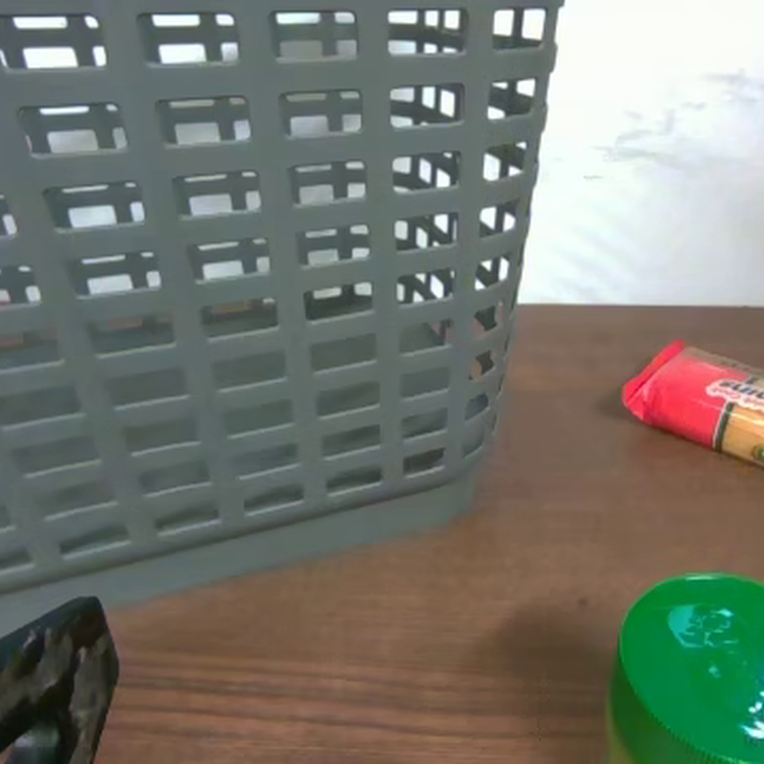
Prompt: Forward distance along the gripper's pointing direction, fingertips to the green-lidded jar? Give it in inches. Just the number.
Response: 2.3

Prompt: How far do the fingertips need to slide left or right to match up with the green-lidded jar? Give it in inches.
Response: right: 2.5

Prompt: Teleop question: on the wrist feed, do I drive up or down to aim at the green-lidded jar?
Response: down

